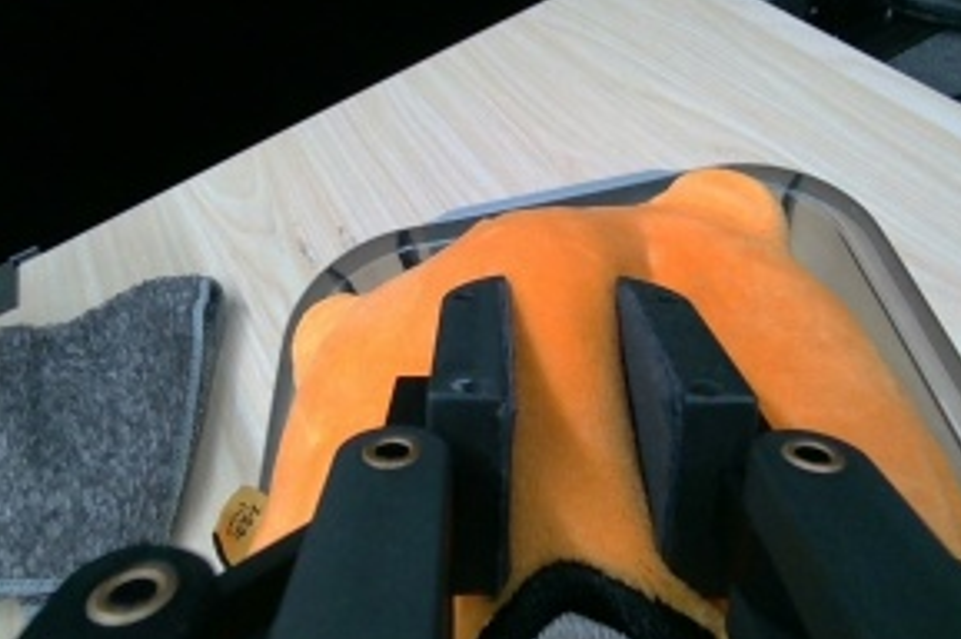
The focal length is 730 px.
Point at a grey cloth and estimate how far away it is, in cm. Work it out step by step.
Pixel: (94, 381)
Edge pixels: (28, 602), (123, 294)
Apparent size = sqrt((123 - 28)^2 + (602 - 294)^2) = 322 px
True size ≈ 15.4 cm
Distance = focal length * true size / apparent size = 730 * 15.4 / 322 = 34.9 cm
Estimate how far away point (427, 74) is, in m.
0.507
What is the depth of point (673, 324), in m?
0.089
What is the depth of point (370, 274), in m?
0.218
